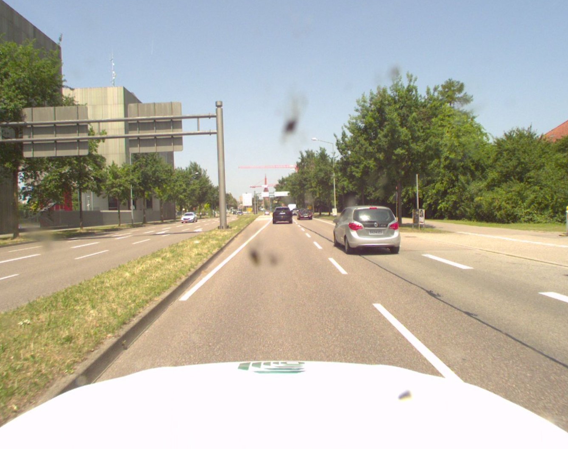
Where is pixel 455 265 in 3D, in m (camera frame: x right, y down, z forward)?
(4.35, 1.01, 10.75)

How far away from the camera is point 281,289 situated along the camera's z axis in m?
7.75

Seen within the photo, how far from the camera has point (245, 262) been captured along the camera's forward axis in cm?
1183

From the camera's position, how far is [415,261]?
11.5m

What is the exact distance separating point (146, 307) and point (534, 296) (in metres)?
6.23

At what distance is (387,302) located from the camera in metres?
6.71

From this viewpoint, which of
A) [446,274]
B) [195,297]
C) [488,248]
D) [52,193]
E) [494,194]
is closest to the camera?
[195,297]

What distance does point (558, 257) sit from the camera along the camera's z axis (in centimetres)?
1185

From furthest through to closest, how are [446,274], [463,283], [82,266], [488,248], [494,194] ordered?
[494,194]
[488,248]
[82,266]
[446,274]
[463,283]

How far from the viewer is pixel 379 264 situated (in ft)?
36.8

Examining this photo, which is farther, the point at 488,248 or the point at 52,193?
the point at 52,193

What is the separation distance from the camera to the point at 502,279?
873 cm

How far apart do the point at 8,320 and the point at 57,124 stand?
75.2 ft

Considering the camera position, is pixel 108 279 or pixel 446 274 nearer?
pixel 108 279

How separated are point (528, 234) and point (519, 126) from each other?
53.8ft

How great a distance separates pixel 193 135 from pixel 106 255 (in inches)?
468

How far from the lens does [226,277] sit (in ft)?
30.1

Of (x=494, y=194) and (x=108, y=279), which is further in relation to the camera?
(x=494, y=194)

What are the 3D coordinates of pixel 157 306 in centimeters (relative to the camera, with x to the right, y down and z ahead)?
(-185, 117, 597)

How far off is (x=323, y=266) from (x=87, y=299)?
244 inches

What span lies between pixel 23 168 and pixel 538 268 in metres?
30.2

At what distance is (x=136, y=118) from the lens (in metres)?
24.2

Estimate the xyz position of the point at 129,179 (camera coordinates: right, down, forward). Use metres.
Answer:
(-18.26, -5.25, 47.52)
